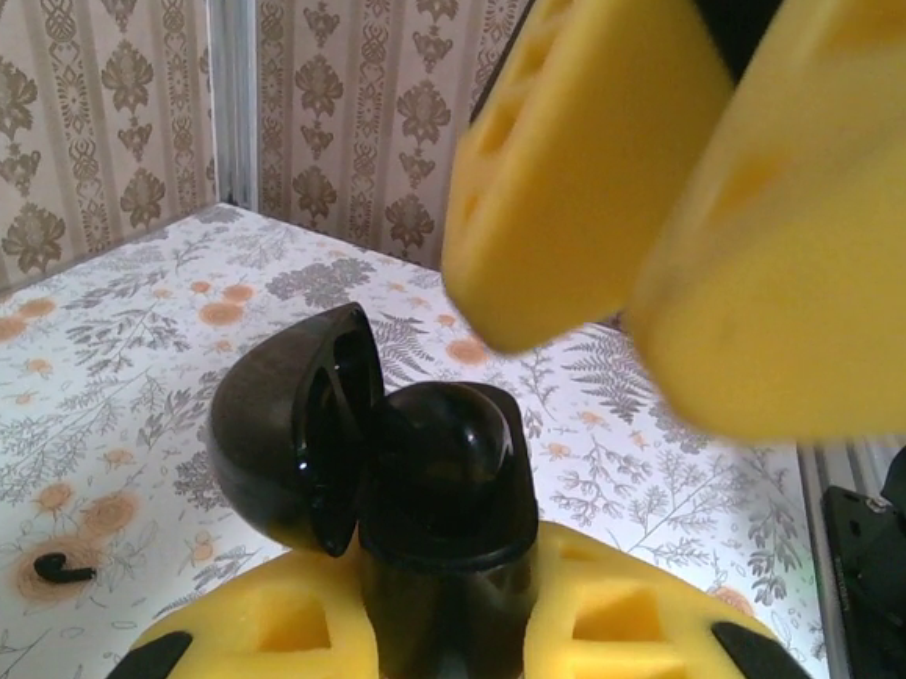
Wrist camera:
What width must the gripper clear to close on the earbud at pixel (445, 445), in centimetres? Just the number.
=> 1.7
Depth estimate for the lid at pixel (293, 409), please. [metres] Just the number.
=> 0.075
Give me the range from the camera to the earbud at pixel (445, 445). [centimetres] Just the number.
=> 7.6
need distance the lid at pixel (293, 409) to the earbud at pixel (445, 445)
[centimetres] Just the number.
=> 1.9
